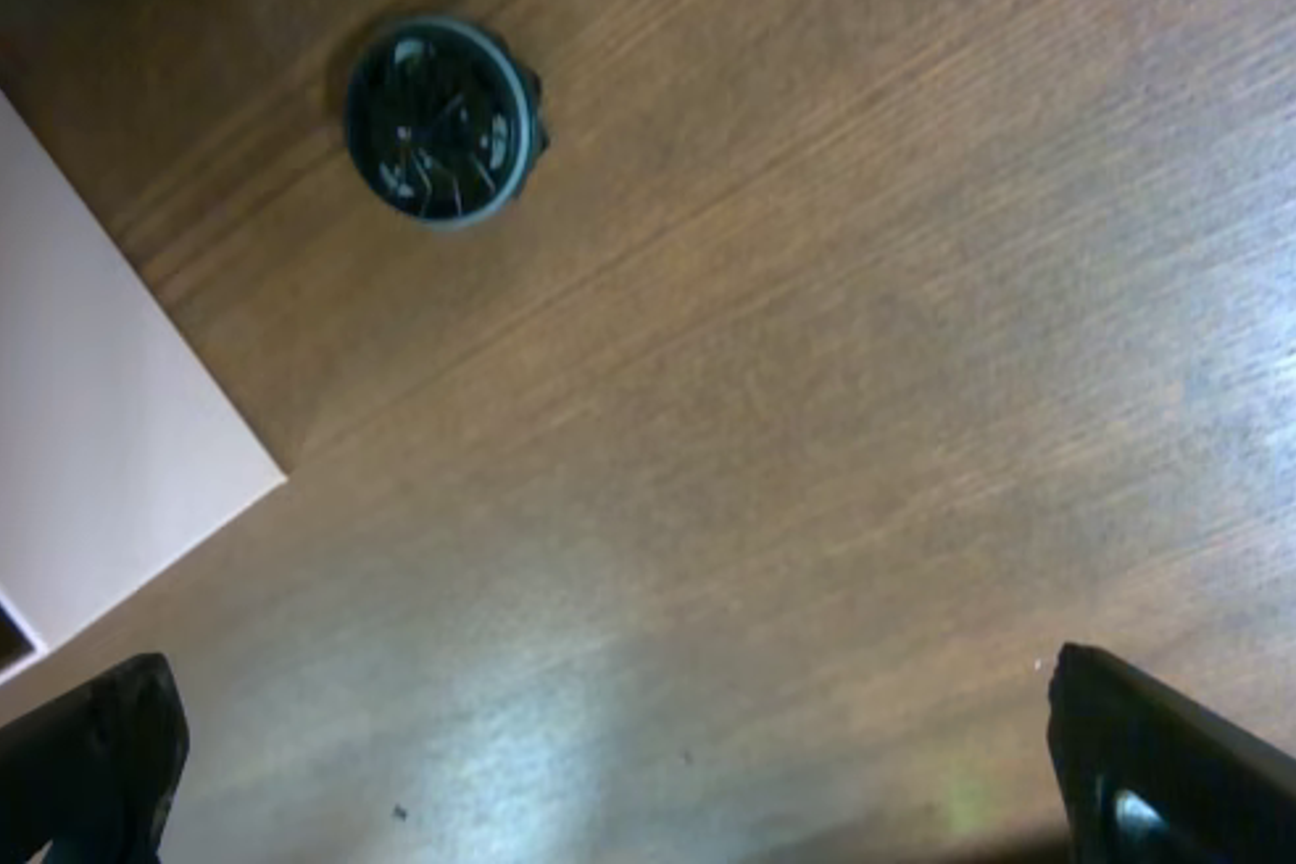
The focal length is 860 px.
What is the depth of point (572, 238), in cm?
24.7
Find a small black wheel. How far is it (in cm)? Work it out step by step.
Position in the image: (446, 98)
Endpoints: (354, 71), (531, 170)
Span in the image = sqrt((531 - 354)^2 + (170 - 71)^2) = 203 px
True span: about 5.3 cm
Depth = focal length * true span / span in the image = 860 * 5.3 / 203 = 22.5 cm
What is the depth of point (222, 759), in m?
0.374
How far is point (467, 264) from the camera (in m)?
0.259
